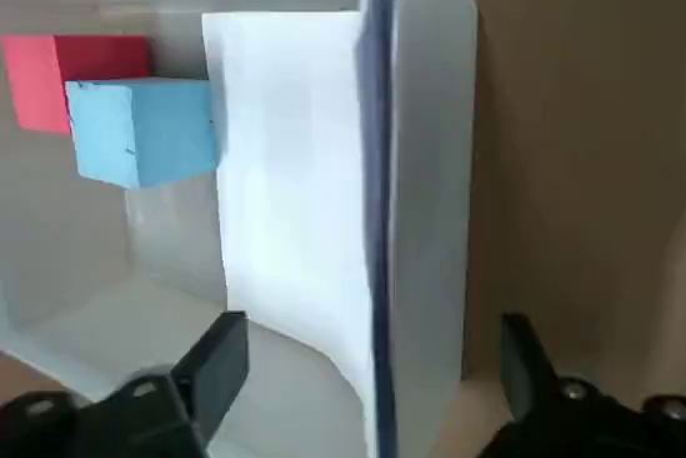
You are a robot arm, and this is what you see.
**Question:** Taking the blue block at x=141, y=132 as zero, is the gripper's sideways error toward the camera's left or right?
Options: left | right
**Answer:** right

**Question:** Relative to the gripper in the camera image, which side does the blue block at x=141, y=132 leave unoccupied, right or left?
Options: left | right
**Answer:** right

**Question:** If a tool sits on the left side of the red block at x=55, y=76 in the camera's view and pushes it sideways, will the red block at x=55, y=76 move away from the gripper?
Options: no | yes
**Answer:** no

